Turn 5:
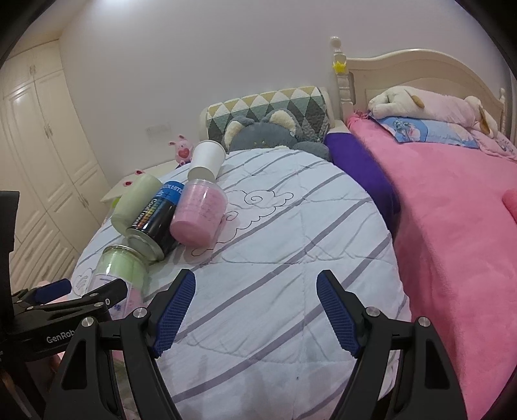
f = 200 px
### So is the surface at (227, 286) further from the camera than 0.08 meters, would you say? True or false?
True

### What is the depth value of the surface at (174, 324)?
0.080 meters

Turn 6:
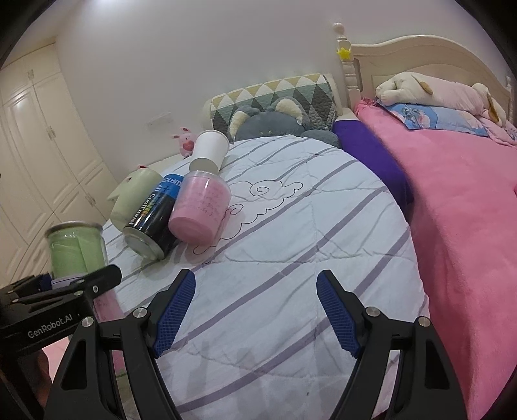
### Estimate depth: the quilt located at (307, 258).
0.170 meters

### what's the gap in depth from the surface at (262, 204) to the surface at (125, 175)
1.432 meters

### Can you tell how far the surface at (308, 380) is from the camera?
0.096 meters

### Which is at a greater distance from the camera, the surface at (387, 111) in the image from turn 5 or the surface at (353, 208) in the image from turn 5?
The surface at (387, 111) in the image from turn 5

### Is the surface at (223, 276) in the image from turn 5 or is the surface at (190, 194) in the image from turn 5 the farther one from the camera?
The surface at (190, 194) in the image from turn 5

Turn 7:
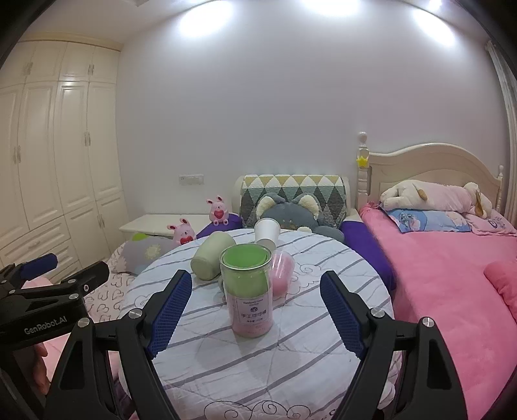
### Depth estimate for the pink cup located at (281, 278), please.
0.334 meters

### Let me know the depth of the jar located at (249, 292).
0.233 meters

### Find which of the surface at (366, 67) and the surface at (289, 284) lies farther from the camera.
The surface at (366, 67)

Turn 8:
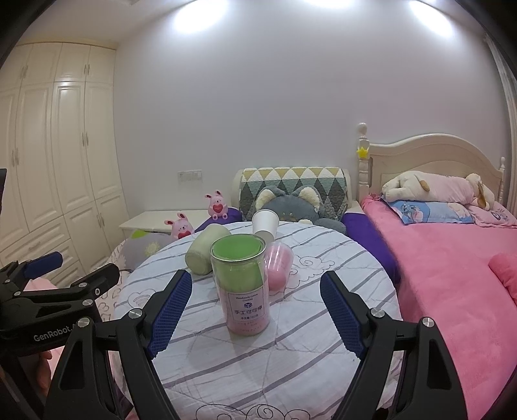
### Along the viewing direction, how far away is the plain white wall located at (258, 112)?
1.196 meters

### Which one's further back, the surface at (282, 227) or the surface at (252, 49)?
The surface at (252, 49)

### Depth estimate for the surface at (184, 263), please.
0.433 meters

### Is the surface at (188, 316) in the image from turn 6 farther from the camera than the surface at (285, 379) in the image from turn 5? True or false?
True

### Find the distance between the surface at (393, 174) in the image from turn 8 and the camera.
1.068 meters

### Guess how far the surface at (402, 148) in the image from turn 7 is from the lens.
1.027 meters

